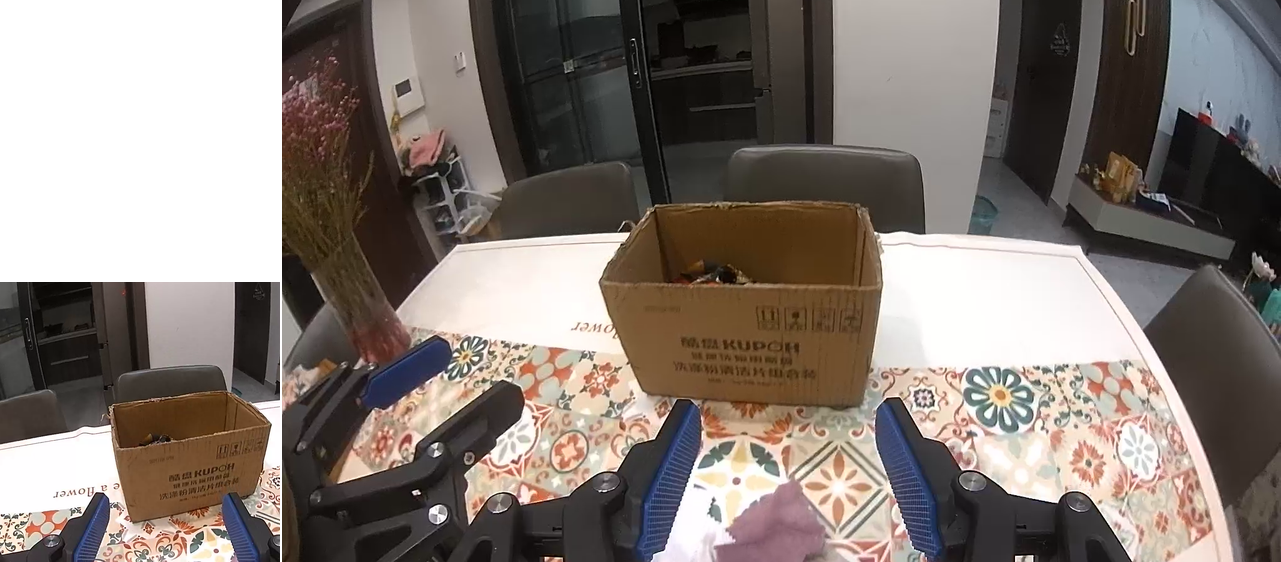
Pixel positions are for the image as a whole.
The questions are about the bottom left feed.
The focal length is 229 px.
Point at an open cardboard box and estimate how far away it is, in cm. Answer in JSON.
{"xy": [191, 457], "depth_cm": 30.6}
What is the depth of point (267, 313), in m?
2.414
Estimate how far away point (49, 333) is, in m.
2.887
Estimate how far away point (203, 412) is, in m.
0.441
